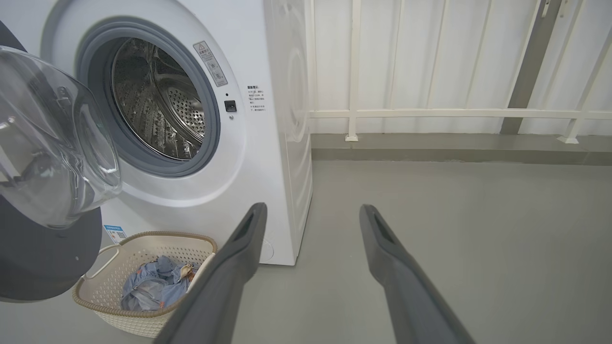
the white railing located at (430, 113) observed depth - 115.1 centimeters
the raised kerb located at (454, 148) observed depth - 112.2 centimeters
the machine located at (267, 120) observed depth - 44.6 centimeters
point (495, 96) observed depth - 109.6 centimeters
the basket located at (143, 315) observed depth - 42.1 centimeters
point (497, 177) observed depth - 97.7 centimeters
